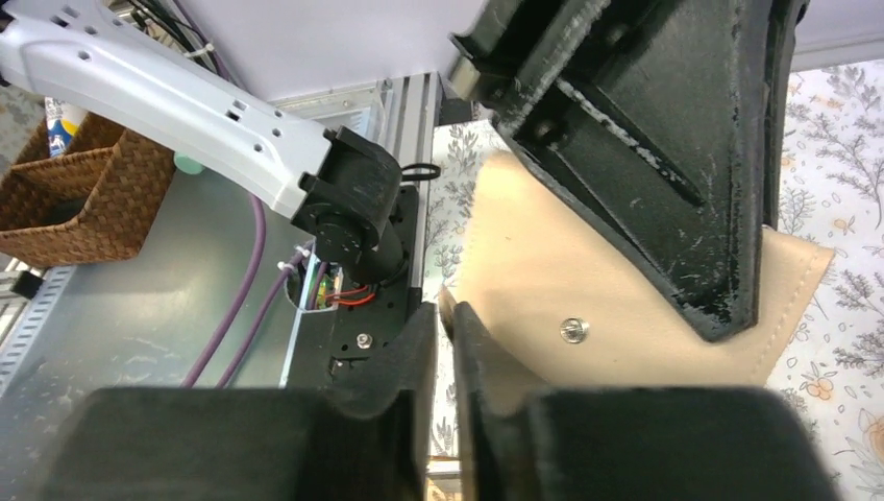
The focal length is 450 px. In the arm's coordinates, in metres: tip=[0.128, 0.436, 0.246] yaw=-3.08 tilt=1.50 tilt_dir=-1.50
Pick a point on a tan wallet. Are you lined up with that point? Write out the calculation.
Tan wallet: at (544, 271)
Spot straight below the gripper: (518, 458)
Error right in the picture ≈ 0.034 m
Error up in the picture ≈ 0.013 m
Picture right, in the arm's axes = (cos(yaw), sin(yaw)) = (cos(-3.08), sin(-3.08)) = (-0.998, -0.062)
Picture up, in the arm's axes = (-sin(yaw), cos(yaw)) = (0.062, -0.998)
Move = error right * picture right + error up * picture up = 0.034 * (-0.998, -0.062) + 0.013 * (0.062, -0.998) = (-0.033, -0.015) m
Goal = tip + move = (0.128, 0.436) + (-0.033, -0.015) = (0.095, 0.421) m
Distance to move = sqrt((-0.033)^2 + (-0.015)^2) = 0.036 m
Lined up (within 0.02 m)? 0.036 >= 0.02, so no
